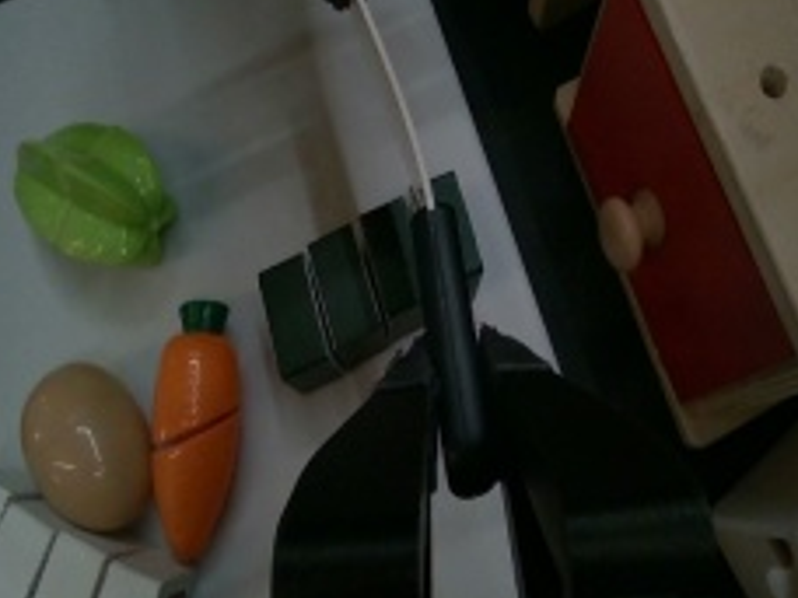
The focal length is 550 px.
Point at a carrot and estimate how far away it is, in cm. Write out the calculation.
Position in the image: (197, 424)
Edge pixels: (152, 431), (239, 431)
Size in pixels = 239 - 152 = 87 px
Actual size ~ 3.5 cm
Distance from the camera = focal length * actual size / size in pixels = 550 * 3.5 / 87 = 22.1 cm
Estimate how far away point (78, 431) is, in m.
0.222
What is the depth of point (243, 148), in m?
0.288
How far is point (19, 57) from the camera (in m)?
0.301
